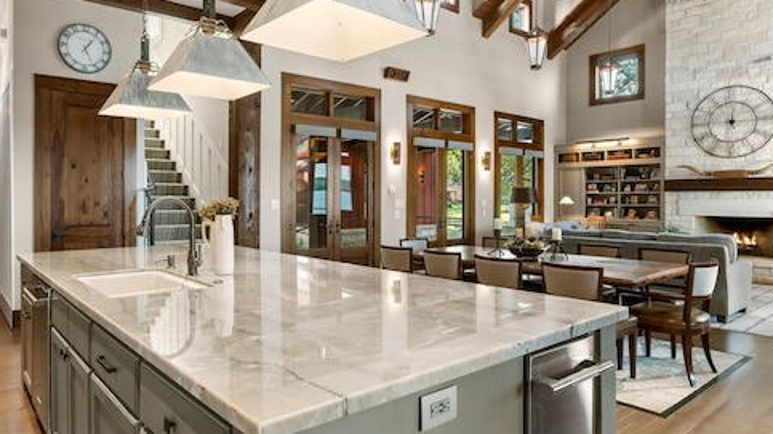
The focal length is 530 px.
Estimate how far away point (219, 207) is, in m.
2.832
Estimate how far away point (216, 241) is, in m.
2.752
